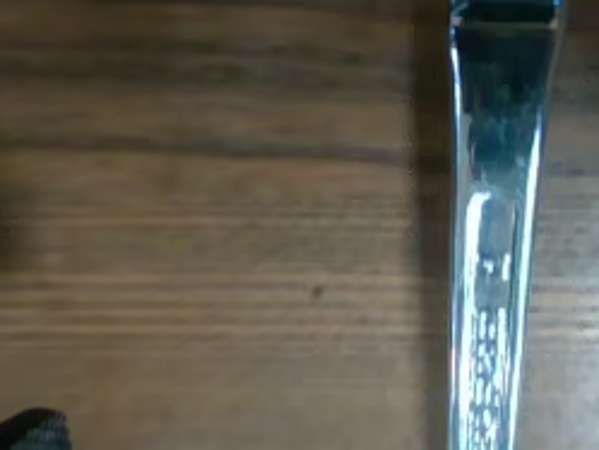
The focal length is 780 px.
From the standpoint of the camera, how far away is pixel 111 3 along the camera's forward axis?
3.90 inches

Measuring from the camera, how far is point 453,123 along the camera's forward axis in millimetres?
90

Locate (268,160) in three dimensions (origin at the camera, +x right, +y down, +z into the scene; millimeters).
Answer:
(-4, -9, 106)

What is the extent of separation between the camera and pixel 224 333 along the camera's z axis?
0.123m

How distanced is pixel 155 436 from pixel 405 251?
0.056 m

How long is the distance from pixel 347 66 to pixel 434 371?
0.050m

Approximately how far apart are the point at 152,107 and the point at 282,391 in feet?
0.163

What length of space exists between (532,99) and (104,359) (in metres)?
0.080

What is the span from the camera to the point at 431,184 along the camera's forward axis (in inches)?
4.07

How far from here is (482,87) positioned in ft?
0.279

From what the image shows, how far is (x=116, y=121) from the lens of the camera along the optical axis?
108mm

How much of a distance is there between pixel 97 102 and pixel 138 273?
2.7cm

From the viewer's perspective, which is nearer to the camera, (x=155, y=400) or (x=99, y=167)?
(x=99, y=167)

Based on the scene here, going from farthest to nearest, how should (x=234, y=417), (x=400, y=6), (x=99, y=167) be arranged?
(x=234, y=417) > (x=99, y=167) > (x=400, y=6)

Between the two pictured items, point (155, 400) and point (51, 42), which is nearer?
point (51, 42)

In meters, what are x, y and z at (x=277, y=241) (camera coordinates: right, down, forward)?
(-0.002, 0.002, 0.113)

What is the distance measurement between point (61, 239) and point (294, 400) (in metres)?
0.043

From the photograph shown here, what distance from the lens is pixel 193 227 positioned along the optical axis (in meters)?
0.114

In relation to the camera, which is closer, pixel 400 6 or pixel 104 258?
pixel 400 6

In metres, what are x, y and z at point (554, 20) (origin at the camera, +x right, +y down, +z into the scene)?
(0.028, -0.022, 0.080)

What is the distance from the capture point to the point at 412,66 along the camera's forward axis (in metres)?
0.095

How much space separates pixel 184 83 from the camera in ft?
0.337

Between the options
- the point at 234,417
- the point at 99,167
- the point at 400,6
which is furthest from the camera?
the point at 234,417
